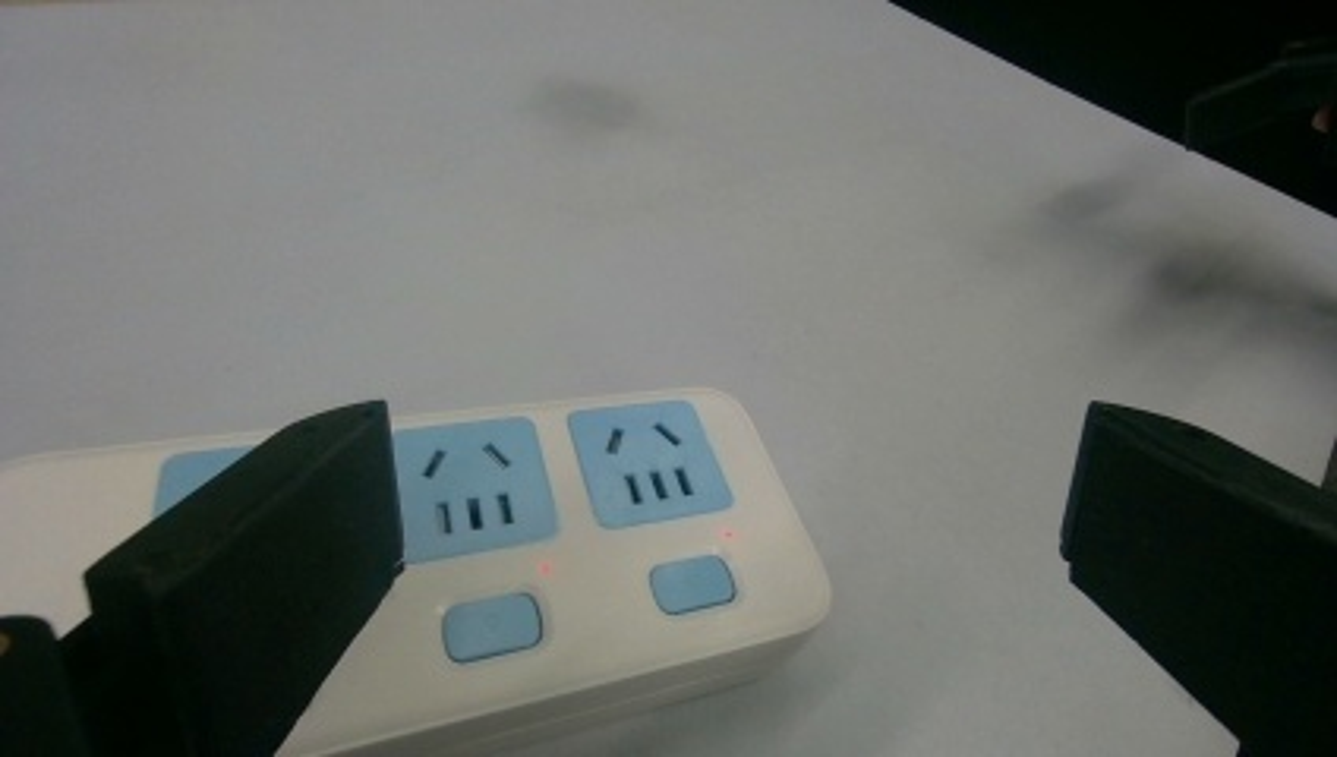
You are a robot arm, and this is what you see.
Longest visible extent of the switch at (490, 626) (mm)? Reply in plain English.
In the real world, the longest dimension of the switch at (490, 626) is about 19 millimeters.
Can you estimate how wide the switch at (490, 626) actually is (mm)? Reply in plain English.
The switch at (490, 626) measures 10 millimeters across.
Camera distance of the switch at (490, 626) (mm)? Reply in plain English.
The camera depth at the switch at (490, 626) is 133 millimeters.
